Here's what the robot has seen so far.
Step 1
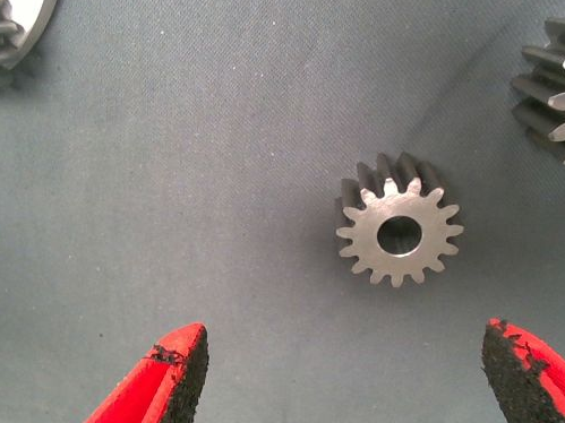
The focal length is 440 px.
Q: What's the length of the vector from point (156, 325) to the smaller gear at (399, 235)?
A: 11.6 cm
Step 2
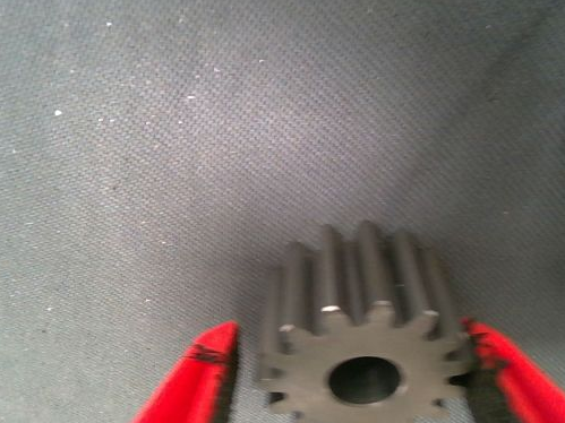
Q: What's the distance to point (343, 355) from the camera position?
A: 7.5 cm
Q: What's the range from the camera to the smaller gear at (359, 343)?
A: 7.4 cm
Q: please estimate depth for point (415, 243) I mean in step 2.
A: 8.9 cm
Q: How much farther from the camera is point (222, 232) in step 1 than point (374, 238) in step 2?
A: 8.7 cm
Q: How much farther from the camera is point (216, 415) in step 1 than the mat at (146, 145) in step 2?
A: 13.5 cm
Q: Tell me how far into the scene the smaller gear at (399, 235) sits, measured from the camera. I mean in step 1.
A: 14.7 cm
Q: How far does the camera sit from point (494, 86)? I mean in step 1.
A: 14.0 cm
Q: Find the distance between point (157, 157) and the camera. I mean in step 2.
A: 8.3 cm
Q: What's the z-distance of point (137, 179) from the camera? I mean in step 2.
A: 8.6 cm
